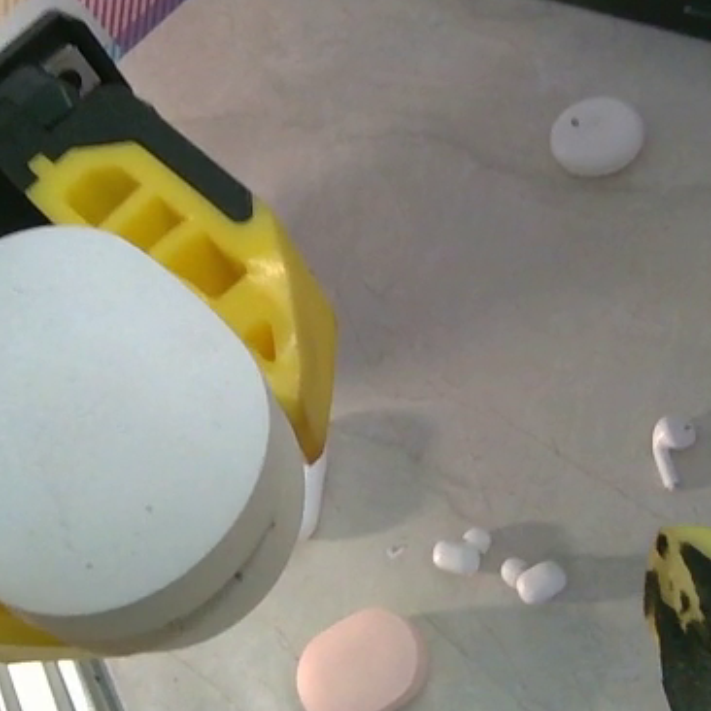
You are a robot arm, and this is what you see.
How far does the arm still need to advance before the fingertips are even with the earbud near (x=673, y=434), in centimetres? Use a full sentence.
Looking down the gripper's axis, the fingertips are behind the earbud near (x=673, y=434) by 20.5 centimetres.
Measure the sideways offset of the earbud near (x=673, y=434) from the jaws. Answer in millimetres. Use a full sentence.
I need to move sideways to line up with the earbud near (x=673, y=434), and the move is 166 millimetres to the right.
